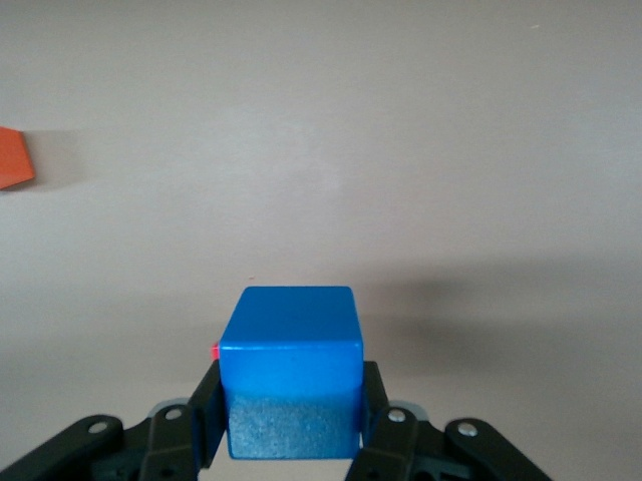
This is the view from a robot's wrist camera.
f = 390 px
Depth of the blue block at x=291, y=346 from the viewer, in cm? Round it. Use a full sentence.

Relative to the camera, the blue block at x=291, y=346 sits at a depth of 13 cm.

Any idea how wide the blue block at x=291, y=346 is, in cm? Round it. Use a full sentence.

Side to side, the width of the blue block at x=291, y=346 is about 5 cm.

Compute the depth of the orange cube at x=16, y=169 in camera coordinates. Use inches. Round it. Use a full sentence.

From the lens, the orange cube at x=16, y=169 is about 15 in away.

